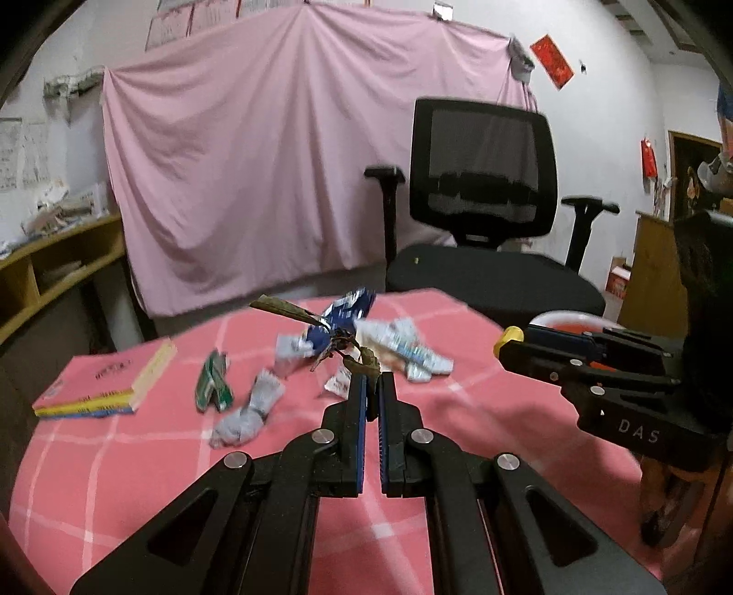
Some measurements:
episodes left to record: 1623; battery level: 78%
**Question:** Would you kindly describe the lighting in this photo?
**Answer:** The room is lit fairly evenly, though the corners of the picture are dark.

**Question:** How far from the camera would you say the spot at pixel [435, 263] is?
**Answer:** 61 cm

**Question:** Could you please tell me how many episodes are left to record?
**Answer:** 1623 episodes

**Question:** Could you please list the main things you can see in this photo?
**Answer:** I can see a cloth-covered table with books and crumpled wrappers, an office chair, a hanging cloth, a shelf unit and black gripper parts.

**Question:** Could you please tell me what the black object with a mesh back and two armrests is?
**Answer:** It is an office chair.

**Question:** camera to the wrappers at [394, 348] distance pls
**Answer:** 24 cm

